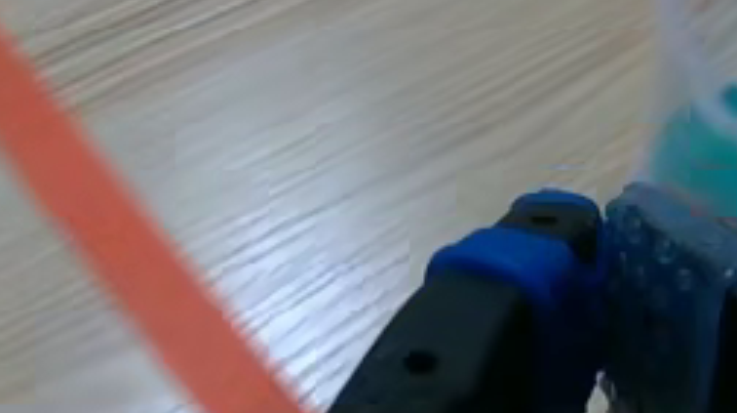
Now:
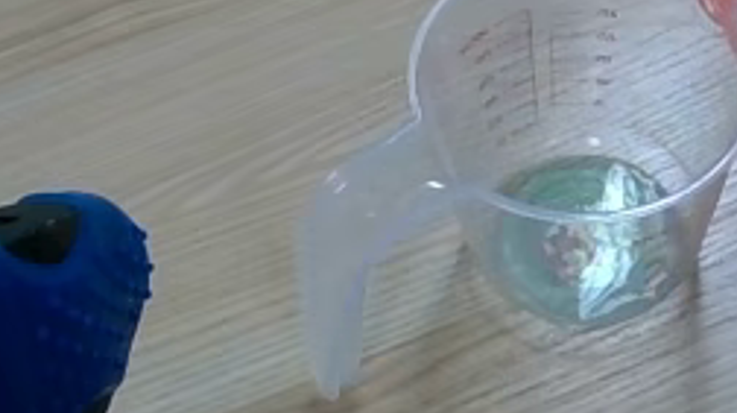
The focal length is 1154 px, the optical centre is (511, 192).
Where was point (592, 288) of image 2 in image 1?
out of view
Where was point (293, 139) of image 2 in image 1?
out of view
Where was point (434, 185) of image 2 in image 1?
out of view
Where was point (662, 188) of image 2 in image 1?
out of view
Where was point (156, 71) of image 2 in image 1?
out of view
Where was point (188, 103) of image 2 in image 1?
out of view
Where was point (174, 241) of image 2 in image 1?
out of view
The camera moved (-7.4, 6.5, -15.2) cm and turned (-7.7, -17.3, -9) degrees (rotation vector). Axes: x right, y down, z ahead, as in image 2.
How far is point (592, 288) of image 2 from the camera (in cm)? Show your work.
Same point in image 1: out of view, so can't triangulate
Depth by eye ≈ 33.5 cm
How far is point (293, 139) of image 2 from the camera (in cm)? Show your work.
Same point in image 1: out of view, so can't triangulate
Depth by eye ≈ 40.3 cm
